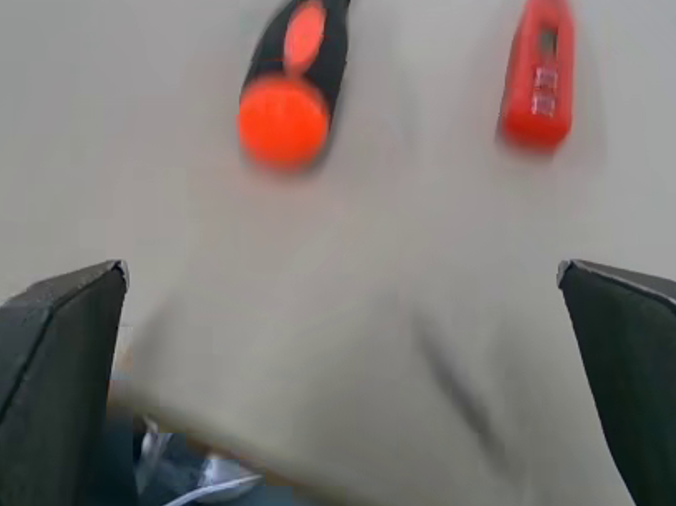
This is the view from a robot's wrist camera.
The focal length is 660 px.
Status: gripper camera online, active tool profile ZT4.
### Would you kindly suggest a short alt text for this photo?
Gripper above a pale surface with two handled items

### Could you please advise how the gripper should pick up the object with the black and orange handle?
Grip it gently around the handle.

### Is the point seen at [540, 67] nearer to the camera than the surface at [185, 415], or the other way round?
Depth-wise, of the surface at [185, 415] and the point seen at [540, 67], the nearer is the surface at [185, 415].

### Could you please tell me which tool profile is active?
The active tool profile is ZT4.

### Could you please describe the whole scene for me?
Two dark gripper fingers frame a pale, slightly marked surface from the left and right. Near the top lie an object with a black and orange handle and a red object. Beyond the edge of the surface, at the lower left, there is a dark, cluttered area.

